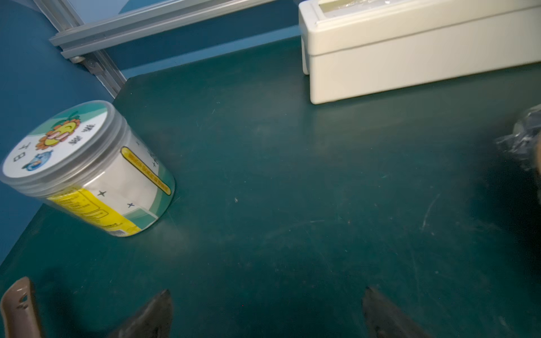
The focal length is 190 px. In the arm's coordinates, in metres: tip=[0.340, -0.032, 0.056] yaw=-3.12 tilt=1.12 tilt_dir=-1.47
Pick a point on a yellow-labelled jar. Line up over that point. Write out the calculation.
Yellow-labelled jar: at (84, 166)
Going straight down, the gripper lands at: (279, 295)
Error right in the image: about -0.123 m
Error up in the image: about 0.066 m
Image right, in the arm's axes = (cos(yaw), sin(yaw)) = (cos(-3.12), sin(-3.12)) = (-1.000, -0.022)
Image up, in the arm's axes = (-sin(yaw), cos(yaw)) = (0.022, -1.000)
Move = error right * image right + error up * image up = -0.123 * (-1.000, -0.022) + 0.066 * (0.022, -1.000) = (0.124, -0.063) m
Target = tip + move = (0.340, -0.032) + (0.124, -0.063) = (0.464, -0.095) m
Distance to move = sqrt(0.124^2 + (-0.063)^2) = 0.139 m
Lined up already (within 0.02 m)? 0.139 >= 0.02, so no
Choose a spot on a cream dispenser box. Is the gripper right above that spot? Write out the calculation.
Cream dispenser box: at (409, 49)
Going straight down, the gripper lands at: (279, 295)
Error right in the image: about 0.141 m
Error up in the image: about 0.185 m
Image right, in the arm's axes = (cos(yaw), sin(yaw)) = (cos(-3.12), sin(-3.12)) = (-1.000, -0.022)
Image up, in the arm's axes = (-sin(yaw), cos(yaw)) = (0.022, -1.000)
Move = error right * image right + error up * image up = 0.141 * (-1.000, -0.022) + 0.185 * (0.022, -1.000) = (-0.137, -0.188) m
Target = tip + move = (0.340, -0.032) + (-0.137, -0.188) = (0.203, -0.220) m
Distance to move = sqrt((-0.137)^2 + (-0.188)^2) = 0.233 m
Lined up (within 0.02 m)? 0.233 >= 0.02, so no
